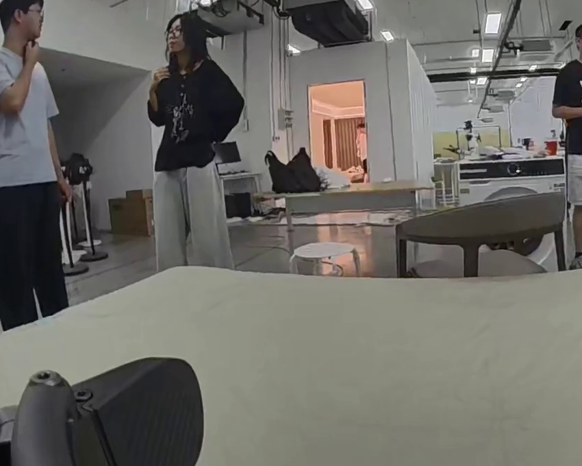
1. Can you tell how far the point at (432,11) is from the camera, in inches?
294.7
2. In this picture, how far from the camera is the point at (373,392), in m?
0.515
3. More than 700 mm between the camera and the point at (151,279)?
yes
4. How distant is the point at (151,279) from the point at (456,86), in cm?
791.9
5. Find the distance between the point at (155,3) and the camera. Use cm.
741.8
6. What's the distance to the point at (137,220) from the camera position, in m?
5.569
